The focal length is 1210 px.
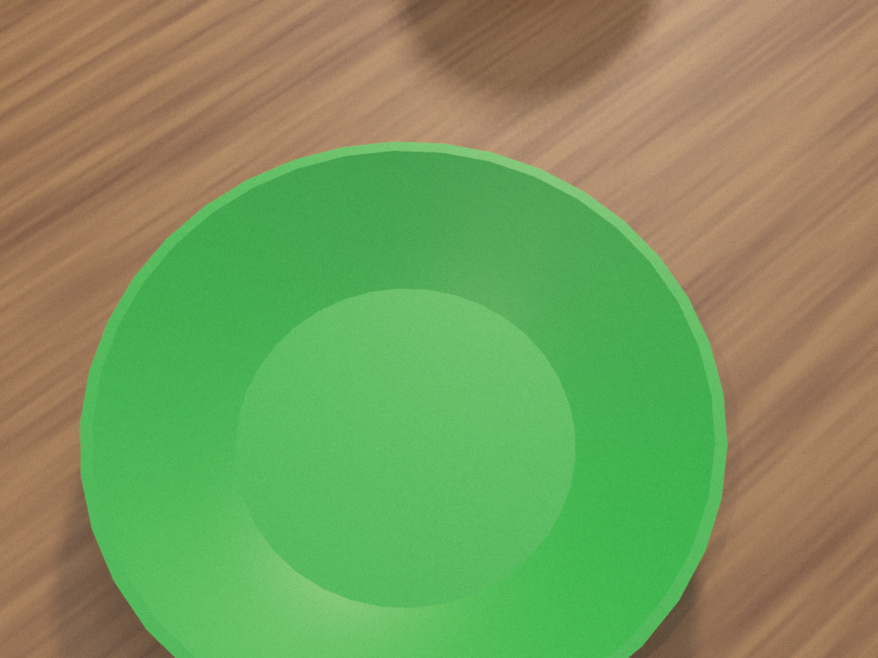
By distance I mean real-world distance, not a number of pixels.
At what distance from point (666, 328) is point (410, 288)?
7.1 centimetres

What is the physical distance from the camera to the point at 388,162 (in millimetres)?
328

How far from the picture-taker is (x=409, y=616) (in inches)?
11.47

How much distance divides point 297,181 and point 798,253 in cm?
14.3

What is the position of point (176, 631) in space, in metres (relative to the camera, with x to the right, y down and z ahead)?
(-0.059, 0.068, 0.271)

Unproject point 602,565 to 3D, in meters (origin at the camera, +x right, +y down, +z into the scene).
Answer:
(0.039, 0.057, 0.290)

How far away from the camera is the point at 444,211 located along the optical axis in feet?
1.083

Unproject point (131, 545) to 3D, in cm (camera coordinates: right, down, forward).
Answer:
(-7.2, 5.0, 28.1)

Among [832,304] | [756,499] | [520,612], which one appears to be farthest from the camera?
[832,304]

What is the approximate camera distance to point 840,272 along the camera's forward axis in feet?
1.120

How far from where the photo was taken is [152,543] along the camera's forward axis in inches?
11.19

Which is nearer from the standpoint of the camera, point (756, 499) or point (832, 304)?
point (756, 499)

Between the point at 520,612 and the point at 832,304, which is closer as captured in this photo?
the point at 520,612

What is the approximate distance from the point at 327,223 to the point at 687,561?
13.0 centimetres

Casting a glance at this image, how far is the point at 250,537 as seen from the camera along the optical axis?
299mm

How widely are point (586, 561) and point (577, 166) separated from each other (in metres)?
0.122

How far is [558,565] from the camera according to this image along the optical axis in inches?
11.61

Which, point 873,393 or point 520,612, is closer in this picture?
point 520,612

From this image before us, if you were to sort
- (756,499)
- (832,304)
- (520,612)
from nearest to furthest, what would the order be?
(520,612)
(756,499)
(832,304)

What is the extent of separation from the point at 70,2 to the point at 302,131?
89mm

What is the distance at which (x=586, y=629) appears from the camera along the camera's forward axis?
277 millimetres

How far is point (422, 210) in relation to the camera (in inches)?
13.01

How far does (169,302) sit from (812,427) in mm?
172
